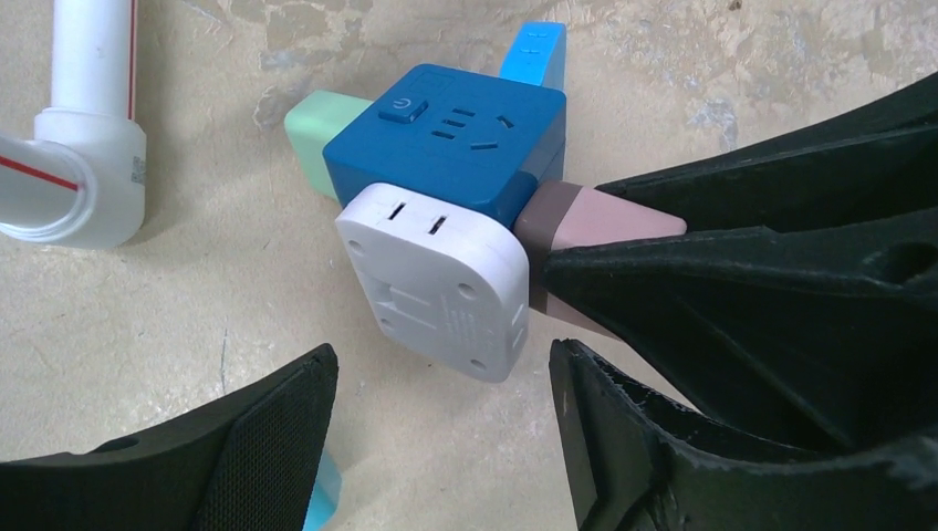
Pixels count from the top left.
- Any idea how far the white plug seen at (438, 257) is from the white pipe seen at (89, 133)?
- It's about 0.148 m.
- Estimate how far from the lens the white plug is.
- About 0.115 m.
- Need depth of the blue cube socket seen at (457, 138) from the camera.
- Somewhere near 0.138 m.
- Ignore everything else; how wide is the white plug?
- 0.057 m wide.
